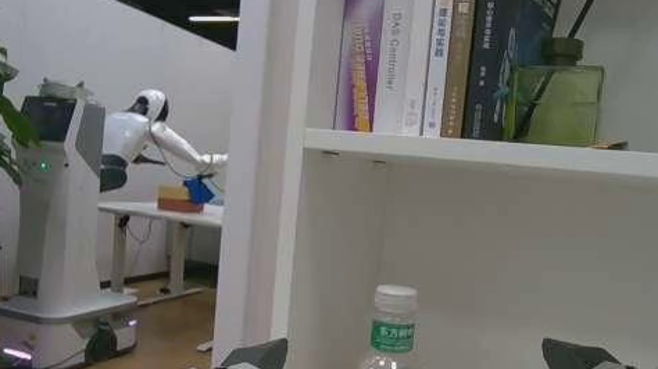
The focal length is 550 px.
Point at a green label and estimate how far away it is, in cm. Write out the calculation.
Position in the image: (390, 337)
Opposite edges: (371, 335), (412, 340)
Size in the image = √((412 - 371)² + (340 - 335)²) = 41 px
True size ≈ 3.8 cm
Depth = focal length × true size / size in the image = 550 × 3.8 / 41 = 51.0 cm
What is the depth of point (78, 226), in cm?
250.5
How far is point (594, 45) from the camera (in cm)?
63.3
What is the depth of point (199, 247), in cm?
458.6
